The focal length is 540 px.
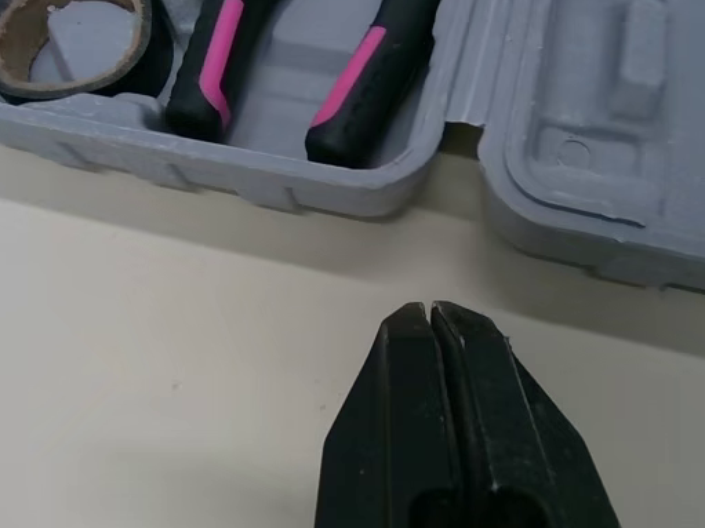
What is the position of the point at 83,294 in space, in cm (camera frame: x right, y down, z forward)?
(-5.8, 0.7, 12.0)

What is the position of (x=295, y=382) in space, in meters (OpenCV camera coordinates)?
(-0.011, 0.024, 0.108)

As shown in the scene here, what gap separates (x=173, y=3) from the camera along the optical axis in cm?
13.0

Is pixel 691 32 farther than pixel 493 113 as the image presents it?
Yes

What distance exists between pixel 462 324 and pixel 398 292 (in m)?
0.028

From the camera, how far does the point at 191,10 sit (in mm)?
130

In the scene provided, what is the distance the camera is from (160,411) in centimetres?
10.9

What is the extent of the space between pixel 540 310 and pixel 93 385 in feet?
0.302

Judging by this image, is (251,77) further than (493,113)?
Yes

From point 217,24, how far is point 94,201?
4.9 centimetres

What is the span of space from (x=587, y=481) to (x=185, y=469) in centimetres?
7.6

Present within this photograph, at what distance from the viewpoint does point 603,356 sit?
4.03 inches

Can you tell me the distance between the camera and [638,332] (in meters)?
0.104

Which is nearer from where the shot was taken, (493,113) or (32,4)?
(493,113)

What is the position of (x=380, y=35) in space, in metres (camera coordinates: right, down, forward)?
(0.006, -0.048, 0.114)

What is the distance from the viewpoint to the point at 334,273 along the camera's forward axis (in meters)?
0.116

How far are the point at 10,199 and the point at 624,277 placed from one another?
0.137 m

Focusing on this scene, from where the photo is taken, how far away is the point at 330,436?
68mm

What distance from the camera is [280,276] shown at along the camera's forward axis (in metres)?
0.117

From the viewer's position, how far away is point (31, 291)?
4.75 inches
